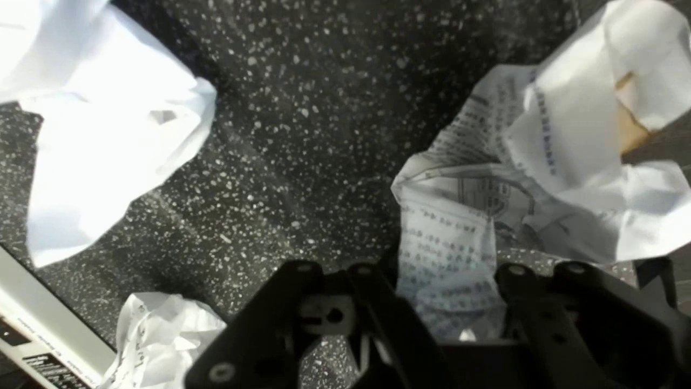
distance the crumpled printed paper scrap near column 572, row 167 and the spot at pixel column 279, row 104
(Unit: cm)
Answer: approximately 10.8 cm
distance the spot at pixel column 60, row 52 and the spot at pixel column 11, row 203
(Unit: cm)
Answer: approximately 18.2 cm
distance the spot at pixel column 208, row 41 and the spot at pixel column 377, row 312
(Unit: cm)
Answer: approximately 12.1 cm
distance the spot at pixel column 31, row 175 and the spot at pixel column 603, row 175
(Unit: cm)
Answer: approximately 27.2 cm
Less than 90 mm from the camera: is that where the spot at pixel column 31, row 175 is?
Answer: no
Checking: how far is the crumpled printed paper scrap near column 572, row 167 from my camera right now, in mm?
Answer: approximately 111 mm
